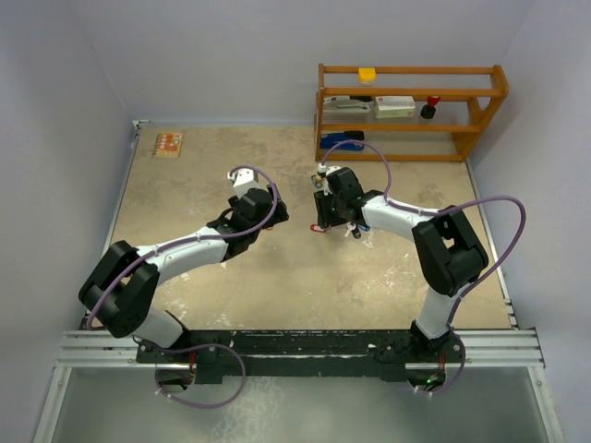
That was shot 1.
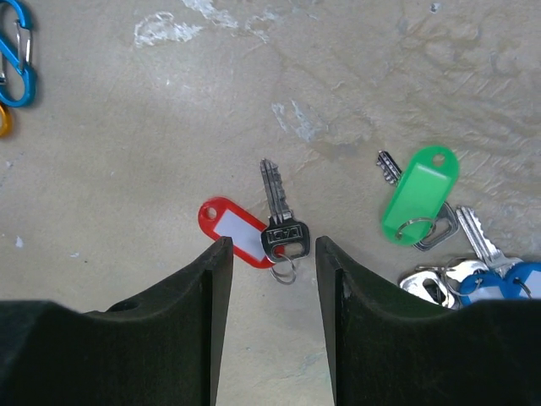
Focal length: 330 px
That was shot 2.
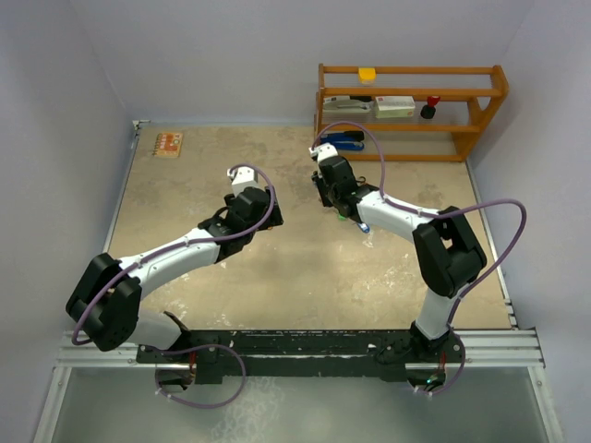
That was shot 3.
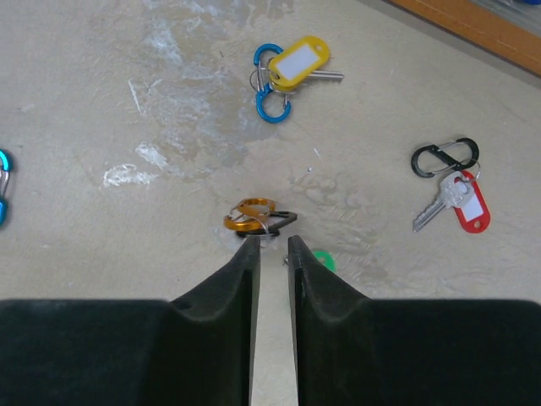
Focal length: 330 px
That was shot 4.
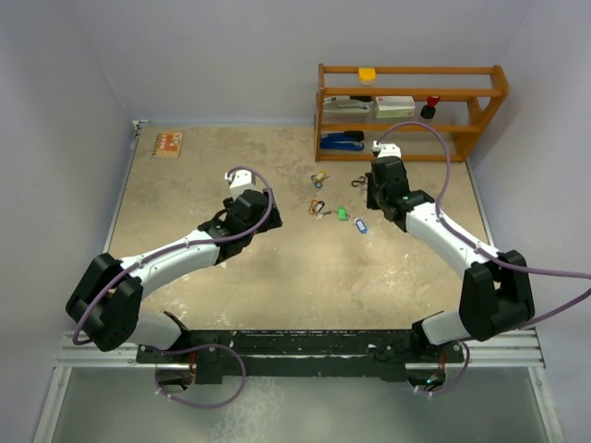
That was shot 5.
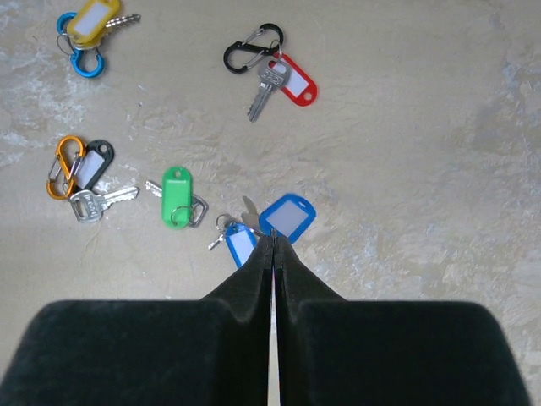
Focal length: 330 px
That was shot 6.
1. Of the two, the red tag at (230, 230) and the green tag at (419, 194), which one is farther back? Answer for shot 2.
the red tag
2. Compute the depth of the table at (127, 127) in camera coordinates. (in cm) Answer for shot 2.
about 16.8 centimetres
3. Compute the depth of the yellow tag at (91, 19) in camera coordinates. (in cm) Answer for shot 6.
about 24.8 centimetres
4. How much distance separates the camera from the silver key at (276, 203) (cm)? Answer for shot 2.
about 16.6 centimetres
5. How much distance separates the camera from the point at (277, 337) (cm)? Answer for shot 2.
about 18.9 centimetres
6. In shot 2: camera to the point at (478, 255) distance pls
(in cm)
about 15.7 centimetres
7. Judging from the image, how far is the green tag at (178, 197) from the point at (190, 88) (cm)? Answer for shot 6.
about 8.7 centimetres
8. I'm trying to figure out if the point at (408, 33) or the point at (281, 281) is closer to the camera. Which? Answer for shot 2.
the point at (408, 33)
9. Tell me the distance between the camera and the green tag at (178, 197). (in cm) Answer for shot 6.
about 26.0 centimetres
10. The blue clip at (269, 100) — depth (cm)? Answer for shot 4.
about 22.0 centimetres
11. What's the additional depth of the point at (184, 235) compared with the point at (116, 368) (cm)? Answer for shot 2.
about 13.2 centimetres
